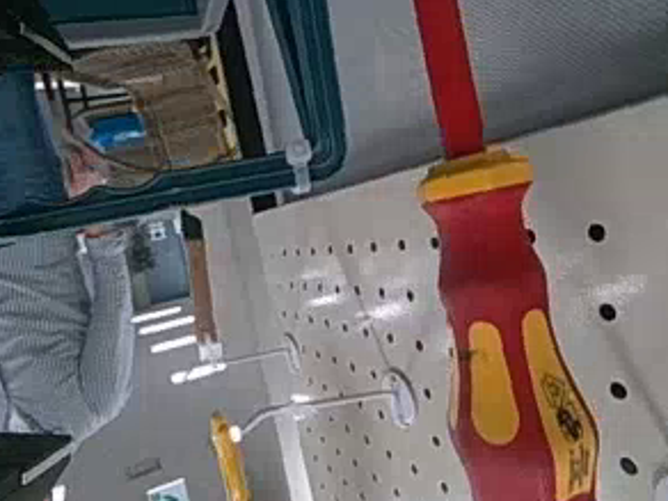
What depth would a depth sensor at the camera report for the blue-grey strap at pixel <296, 85> (m)?
around 0.173 m

Work out how far the surface at <376, 193> is from the camera's viewpoint. (Unit: m)
around 0.295 m

Say which is nearer to the lens: the surface at <616, 362> or the surface at <424, 433>.
the surface at <616, 362>

Say which is nearer to the lens: the surface at <584, 209> or the surface at <486, 467>.
the surface at <486, 467>

In this image, is the surface at <490, 76> over 0.1 m away from the camera? (Y/N)
Y

I'd like the distance from the camera to the surface at <598, 252>. (Unit: m)
around 0.179 m

